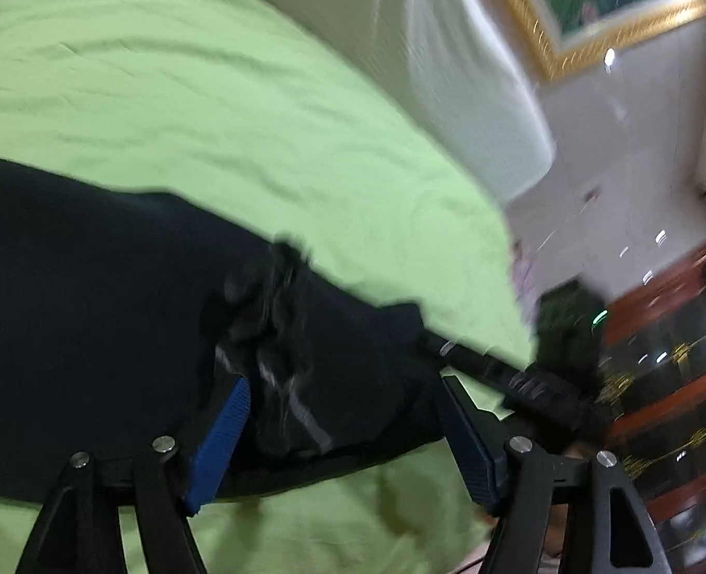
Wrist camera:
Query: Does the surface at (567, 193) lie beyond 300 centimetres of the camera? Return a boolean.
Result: false
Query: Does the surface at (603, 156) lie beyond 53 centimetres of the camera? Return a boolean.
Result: true
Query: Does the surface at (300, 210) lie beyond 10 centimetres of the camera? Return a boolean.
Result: true
